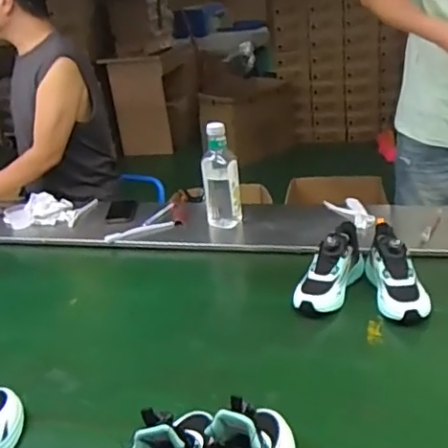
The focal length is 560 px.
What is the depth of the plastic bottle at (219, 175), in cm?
131.9
